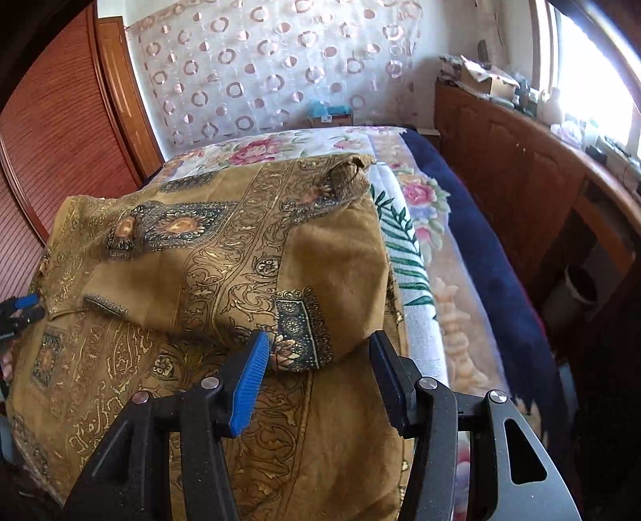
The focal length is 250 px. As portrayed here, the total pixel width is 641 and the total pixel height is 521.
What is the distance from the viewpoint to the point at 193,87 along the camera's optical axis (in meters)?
1.395

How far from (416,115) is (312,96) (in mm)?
845

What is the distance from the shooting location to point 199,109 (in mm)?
1574

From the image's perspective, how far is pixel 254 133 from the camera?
1.801 meters

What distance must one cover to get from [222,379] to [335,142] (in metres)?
1.291

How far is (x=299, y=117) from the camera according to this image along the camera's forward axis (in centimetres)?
170.3

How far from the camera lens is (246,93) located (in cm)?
151.5

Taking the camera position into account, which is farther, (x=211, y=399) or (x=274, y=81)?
(x=274, y=81)

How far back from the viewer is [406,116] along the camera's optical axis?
1.618 meters

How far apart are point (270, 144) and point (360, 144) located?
489 millimetres

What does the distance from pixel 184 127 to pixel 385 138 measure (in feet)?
5.721

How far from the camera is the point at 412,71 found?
1.305 metres

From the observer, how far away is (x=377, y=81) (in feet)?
4.645

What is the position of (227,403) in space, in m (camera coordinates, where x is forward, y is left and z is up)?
(0.070, 0.031, -0.044)

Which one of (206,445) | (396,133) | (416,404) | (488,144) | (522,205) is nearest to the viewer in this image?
(206,445)

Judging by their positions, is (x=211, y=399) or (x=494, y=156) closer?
(x=211, y=399)

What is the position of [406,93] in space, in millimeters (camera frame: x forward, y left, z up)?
(1461, -671, 1382)
